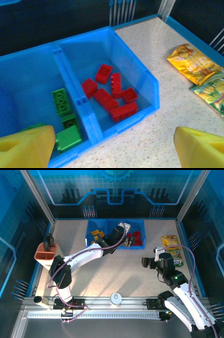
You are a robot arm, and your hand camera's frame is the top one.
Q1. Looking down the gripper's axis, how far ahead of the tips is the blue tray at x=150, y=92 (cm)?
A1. ~18.5 cm.

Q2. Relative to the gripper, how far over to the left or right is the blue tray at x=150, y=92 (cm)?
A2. 7.9 cm to the right.

